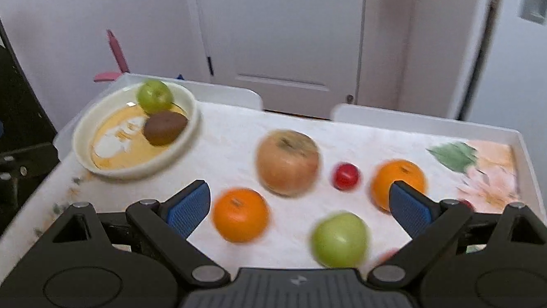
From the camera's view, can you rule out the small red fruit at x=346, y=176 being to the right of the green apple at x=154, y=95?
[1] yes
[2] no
[2] no
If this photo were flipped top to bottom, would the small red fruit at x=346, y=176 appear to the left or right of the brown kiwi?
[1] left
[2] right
[2] right
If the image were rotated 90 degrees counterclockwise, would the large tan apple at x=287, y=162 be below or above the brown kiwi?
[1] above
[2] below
[1] above
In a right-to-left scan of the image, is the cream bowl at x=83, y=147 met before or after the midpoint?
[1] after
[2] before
[1] after
